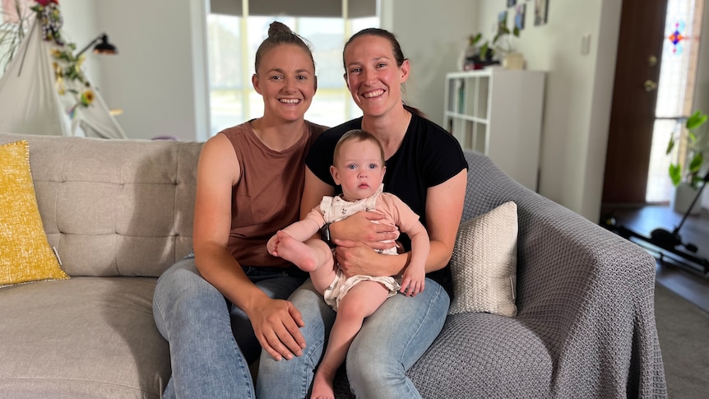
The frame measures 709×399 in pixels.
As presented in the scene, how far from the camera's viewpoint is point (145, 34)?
514 cm

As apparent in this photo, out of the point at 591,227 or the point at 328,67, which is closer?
the point at 591,227

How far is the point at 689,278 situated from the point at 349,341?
251 cm

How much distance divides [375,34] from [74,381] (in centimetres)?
106

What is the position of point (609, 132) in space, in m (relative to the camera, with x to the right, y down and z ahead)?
(1.71, -0.45, 3.64)

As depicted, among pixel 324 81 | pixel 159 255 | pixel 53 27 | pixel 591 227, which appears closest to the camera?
pixel 591 227

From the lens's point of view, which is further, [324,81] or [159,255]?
[324,81]

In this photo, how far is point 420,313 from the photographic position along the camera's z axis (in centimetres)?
123

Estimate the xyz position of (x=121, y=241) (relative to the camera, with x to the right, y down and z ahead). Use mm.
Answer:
(-721, 130, 1679)

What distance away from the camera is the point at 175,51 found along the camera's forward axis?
17.1 feet

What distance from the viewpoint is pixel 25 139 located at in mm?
1746

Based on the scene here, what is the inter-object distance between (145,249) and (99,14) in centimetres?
421

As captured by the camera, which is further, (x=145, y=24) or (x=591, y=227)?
(x=145, y=24)

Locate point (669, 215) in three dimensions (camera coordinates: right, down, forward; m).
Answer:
(2.13, 0.11, 3.67)

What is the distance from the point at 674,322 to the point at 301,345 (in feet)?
6.37

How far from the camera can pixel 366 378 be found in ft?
3.51

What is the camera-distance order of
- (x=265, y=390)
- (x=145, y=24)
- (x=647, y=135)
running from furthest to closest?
(x=145, y=24), (x=647, y=135), (x=265, y=390)

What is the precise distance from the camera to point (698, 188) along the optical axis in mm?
3199

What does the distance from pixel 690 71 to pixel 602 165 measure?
811 mm

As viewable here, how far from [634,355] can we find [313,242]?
2.48 ft

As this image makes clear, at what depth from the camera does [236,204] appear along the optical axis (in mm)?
1486

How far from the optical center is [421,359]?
3.95ft

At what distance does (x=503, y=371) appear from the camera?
1.17 m
